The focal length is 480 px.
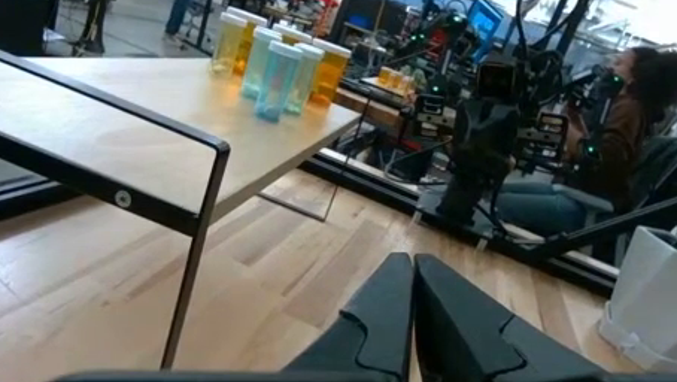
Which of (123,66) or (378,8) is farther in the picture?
(378,8)

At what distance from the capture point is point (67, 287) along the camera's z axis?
1.208ft

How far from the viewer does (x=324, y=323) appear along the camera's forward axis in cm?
42.4

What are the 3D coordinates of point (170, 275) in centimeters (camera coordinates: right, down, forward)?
(-14.1, 7.1, 42.0)

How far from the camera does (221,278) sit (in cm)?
43.9

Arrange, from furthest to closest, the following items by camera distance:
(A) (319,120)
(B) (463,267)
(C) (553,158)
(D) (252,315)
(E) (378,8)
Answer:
(E) (378,8) → (B) (463,267) → (C) (553,158) → (A) (319,120) → (D) (252,315)

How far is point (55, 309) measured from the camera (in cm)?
34.5

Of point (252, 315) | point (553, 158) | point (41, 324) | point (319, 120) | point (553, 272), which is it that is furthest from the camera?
point (553, 272)

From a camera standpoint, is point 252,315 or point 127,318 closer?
point 127,318

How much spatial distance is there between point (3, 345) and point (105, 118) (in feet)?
0.501

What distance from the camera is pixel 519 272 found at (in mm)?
680

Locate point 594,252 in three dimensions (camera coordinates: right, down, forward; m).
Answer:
(0.433, 0.105, 0.783)

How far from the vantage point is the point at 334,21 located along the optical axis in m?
4.921

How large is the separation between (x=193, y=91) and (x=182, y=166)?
0.526 ft

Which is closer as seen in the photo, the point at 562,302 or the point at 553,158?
the point at 553,158

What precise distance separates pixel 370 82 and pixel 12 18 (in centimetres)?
227.6

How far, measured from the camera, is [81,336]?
0.329 m

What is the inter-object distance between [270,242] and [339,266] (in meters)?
0.078

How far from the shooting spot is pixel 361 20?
190.72 inches

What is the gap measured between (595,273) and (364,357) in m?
0.790

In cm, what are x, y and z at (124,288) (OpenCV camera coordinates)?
(-16.4, 7.6, 38.5)

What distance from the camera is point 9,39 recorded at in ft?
9.803

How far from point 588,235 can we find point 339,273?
0.408 m
